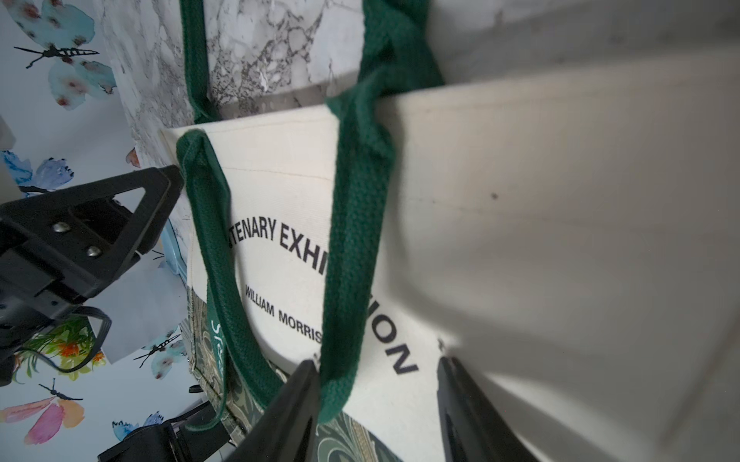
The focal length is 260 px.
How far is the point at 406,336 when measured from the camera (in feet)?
0.334

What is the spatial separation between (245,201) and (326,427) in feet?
0.460

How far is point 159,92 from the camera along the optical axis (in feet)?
0.872

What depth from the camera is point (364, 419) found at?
135 millimetres

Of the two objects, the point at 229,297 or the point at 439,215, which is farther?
the point at 229,297

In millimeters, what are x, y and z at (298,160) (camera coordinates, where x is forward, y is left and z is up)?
(114, 32, 28)

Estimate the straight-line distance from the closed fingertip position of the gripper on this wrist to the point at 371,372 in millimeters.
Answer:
28

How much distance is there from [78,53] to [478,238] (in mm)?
658

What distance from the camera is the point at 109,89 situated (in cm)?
44.6

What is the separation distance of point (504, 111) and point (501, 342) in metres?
0.062

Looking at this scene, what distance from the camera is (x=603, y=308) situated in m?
0.062

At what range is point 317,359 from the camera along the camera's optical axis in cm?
14.4

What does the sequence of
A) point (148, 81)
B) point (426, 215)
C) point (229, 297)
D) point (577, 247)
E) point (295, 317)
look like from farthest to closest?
point (148, 81)
point (229, 297)
point (295, 317)
point (426, 215)
point (577, 247)

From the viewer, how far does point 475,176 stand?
0.224 ft

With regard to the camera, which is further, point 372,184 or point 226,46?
point 226,46

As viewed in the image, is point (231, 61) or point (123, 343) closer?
point (231, 61)

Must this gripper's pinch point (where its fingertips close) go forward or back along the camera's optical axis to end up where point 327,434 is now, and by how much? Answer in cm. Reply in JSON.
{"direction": "forward", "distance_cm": 6.9}

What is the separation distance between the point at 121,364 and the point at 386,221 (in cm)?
76.9

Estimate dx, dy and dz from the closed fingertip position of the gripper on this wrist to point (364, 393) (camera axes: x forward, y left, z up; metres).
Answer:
(0.034, 0.004, -0.026)

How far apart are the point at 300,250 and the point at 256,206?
0.043 m

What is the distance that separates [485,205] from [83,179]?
0.664m

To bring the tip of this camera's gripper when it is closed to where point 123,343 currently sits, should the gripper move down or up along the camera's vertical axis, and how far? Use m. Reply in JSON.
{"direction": "down", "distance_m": 0.111}

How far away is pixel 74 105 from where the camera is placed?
16.68 inches

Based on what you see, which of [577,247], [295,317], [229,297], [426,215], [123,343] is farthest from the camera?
[123,343]

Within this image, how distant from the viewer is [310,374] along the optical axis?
0.087m

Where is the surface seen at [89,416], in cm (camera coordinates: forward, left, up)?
(53.3, 58.2, -35.9)

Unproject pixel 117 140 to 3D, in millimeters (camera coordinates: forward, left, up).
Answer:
(470, 463, 151)
